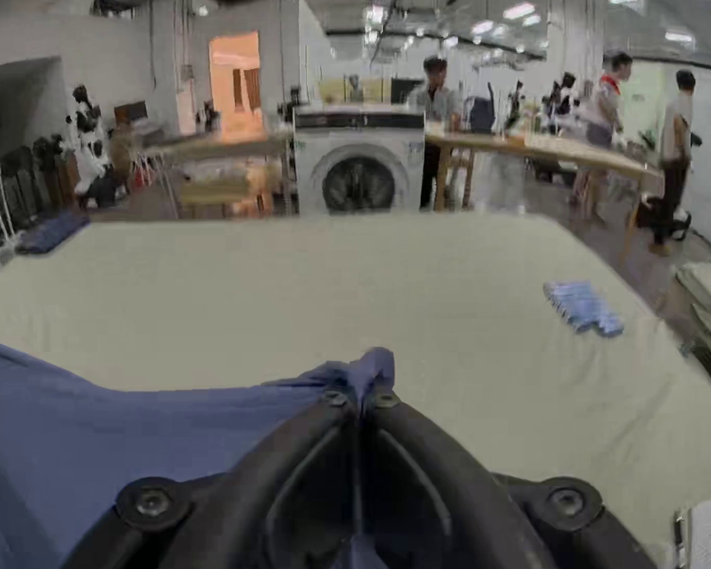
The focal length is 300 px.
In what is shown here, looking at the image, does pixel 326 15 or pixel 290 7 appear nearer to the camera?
pixel 290 7

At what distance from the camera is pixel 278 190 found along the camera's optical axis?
1614 mm

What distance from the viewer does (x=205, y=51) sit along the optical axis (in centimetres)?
437.2

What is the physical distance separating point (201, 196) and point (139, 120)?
178.91 inches

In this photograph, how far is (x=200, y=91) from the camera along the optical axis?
15.873 ft

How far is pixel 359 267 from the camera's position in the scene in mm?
637

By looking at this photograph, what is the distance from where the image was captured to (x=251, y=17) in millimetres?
4056

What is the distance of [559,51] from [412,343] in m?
7.070

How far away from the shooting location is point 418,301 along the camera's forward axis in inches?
21.46

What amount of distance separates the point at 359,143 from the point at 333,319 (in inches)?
38.41

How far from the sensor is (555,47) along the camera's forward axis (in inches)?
149.74

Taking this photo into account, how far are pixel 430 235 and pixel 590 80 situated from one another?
6.772 meters

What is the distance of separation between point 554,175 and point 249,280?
416.9 centimetres

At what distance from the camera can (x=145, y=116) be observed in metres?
3.991

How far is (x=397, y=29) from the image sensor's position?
18.611 feet

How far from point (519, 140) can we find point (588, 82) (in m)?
5.771

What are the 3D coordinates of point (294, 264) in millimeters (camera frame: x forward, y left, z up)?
(648, 135, 42)

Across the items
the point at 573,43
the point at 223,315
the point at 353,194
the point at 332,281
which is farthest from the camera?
the point at 573,43

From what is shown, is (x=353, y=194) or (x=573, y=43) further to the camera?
(x=573, y=43)

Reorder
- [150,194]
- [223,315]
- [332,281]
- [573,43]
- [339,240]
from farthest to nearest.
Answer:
[573,43] > [150,194] > [339,240] > [332,281] > [223,315]

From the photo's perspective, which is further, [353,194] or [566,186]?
[566,186]

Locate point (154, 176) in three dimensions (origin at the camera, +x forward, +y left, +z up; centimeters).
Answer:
(360.8, 307.0, 155.2)

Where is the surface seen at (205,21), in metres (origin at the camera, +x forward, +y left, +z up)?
(3.942, 3.212, 5.368)
